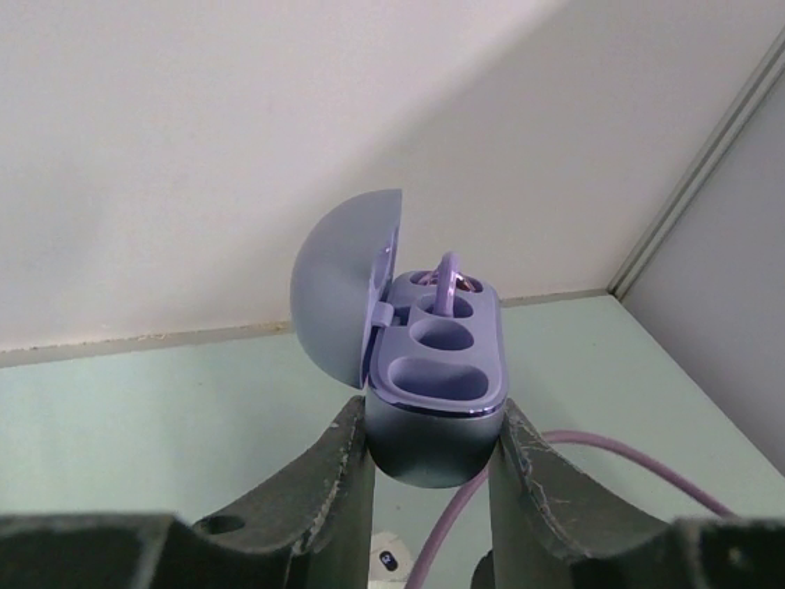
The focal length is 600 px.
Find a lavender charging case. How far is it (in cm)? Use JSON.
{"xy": [425, 362], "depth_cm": 12.1}
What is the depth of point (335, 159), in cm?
60.4
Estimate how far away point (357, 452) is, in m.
0.11
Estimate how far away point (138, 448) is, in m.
0.54
